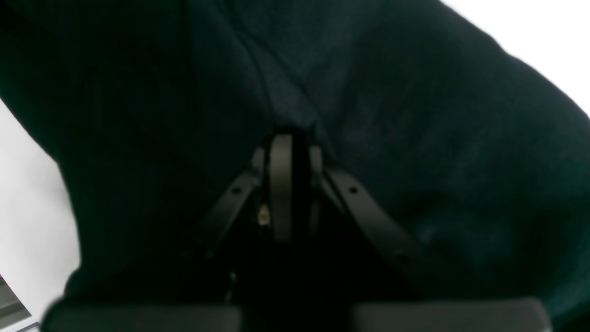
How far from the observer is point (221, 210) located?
74mm

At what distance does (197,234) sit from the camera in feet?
0.214

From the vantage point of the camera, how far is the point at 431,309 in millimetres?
38

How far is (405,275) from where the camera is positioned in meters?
0.052

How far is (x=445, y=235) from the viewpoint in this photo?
135 mm

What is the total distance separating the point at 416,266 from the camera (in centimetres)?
5.4

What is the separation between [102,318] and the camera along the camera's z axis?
39 millimetres

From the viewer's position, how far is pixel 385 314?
1.49 inches

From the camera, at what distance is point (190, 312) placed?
0.040 metres
